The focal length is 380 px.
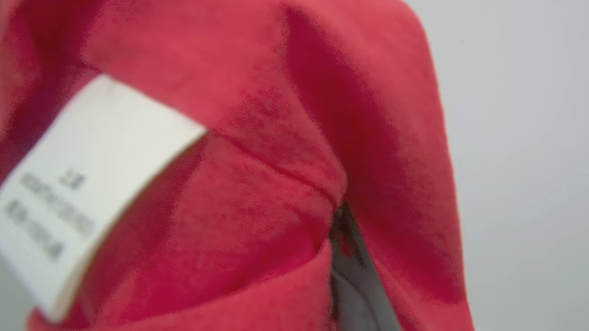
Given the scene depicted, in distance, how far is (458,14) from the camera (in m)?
0.561

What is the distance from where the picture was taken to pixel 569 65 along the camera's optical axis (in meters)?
0.490

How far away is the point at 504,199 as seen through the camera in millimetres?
593

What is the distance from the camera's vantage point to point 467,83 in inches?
22.83

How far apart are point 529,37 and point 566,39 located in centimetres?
4.6

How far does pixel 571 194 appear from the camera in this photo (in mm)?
528

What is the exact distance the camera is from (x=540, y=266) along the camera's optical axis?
0.583 metres

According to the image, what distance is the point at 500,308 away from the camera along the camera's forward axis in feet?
2.119

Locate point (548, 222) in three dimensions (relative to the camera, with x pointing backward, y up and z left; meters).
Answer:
(-0.559, -0.091, -0.406)

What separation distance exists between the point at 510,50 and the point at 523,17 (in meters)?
0.047

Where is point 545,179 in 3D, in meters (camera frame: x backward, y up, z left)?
(-0.545, -0.020, -0.389)

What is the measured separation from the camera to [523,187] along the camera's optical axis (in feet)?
1.866

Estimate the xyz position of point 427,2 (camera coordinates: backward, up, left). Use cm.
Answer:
(-58.3, 25.7, -20.8)

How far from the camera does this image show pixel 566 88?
0.499 meters
